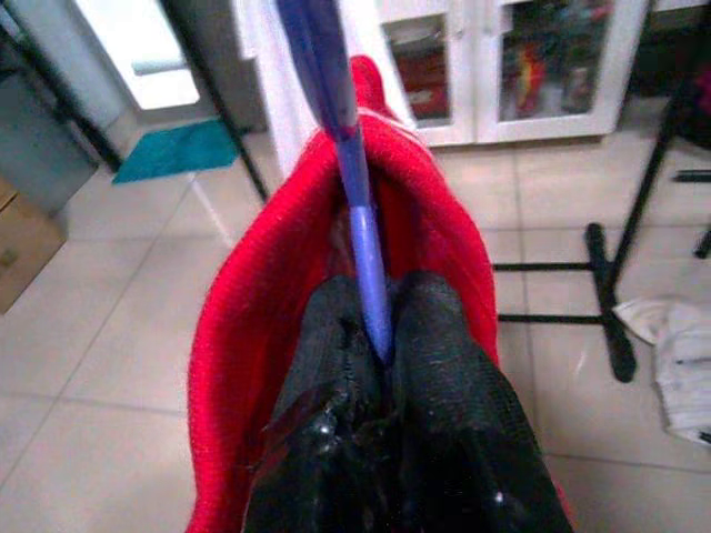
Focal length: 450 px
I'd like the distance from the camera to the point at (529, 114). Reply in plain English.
Somewhere near 1.11 m.
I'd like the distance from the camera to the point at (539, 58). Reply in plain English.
Somewhere near 1.01 m.
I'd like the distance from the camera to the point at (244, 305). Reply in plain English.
Somewhere near 0.09 m.
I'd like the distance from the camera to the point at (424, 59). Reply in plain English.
Somewhere near 1.07 m.
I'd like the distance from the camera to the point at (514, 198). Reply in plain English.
Somewhere near 1.09 m.
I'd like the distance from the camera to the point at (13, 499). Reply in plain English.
Somewhere near 0.86 m.
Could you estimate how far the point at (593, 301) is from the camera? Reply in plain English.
Somewhere near 0.87 m.
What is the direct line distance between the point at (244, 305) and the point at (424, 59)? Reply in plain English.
approx 1.11 m
